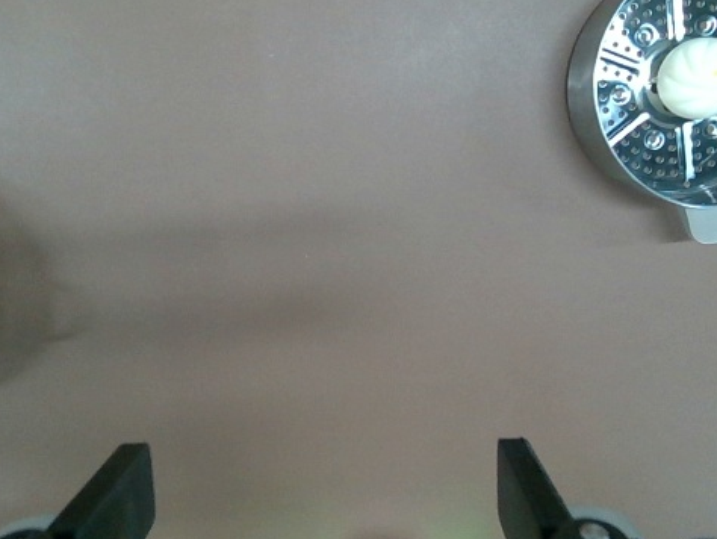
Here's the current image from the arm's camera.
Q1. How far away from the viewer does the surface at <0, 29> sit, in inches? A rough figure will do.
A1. 23 in

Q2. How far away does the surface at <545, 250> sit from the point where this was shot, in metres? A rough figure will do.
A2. 0.63 m

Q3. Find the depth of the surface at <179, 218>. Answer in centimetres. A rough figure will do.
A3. 64 cm

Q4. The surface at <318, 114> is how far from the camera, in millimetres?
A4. 605 mm

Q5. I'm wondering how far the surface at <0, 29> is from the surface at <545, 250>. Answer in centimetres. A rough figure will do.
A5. 62 cm

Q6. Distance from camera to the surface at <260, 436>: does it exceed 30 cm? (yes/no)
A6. yes

